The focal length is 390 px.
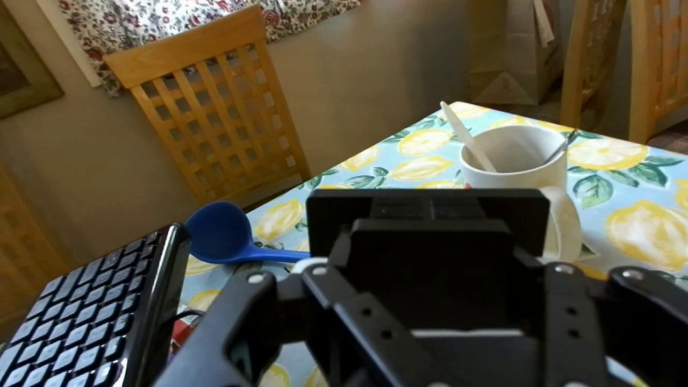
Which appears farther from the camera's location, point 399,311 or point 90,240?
point 90,240

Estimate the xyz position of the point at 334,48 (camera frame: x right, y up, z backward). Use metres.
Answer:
(-0.044, 0.528, -1.400)

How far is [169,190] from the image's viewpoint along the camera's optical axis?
1271 millimetres

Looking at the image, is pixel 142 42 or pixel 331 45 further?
pixel 331 45

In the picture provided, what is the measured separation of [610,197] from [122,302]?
44.5cm

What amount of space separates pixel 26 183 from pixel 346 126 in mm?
1020

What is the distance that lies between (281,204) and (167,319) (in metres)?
0.31

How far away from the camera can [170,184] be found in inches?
49.81

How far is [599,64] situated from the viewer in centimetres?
113.0

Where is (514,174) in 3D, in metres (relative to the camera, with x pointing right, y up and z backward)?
(0.127, 0.017, -0.300)

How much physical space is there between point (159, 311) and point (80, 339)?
5.1cm

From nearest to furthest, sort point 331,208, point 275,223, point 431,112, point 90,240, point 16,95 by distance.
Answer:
point 331,208, point 275,223, point 16,95, point 90,240, point 431,112

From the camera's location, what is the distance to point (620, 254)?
0.34 m

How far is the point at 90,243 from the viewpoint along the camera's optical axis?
1214 mm

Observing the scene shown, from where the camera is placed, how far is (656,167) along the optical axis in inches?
16.23

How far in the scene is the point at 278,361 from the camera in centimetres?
35.2

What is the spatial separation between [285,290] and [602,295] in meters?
0.09

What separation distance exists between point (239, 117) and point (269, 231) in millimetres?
746

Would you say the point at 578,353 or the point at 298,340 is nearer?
the point at 578,353

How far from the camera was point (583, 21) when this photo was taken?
97.2 centimetres

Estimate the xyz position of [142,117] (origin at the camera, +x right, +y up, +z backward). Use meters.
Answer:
(-0.601, 0.230, -1.156)

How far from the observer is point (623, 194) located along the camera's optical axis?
1.291 ft

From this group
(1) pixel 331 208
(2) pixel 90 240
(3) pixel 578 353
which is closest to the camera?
(3) pixel 578 353
